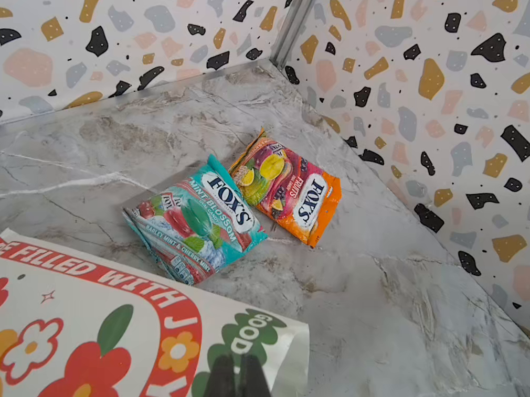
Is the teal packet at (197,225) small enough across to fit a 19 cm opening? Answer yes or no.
Yes.
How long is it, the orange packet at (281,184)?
16.1 cm.
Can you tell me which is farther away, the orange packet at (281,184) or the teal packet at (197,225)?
The orange packet.
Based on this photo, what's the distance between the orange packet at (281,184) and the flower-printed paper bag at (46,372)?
39.1 cm.
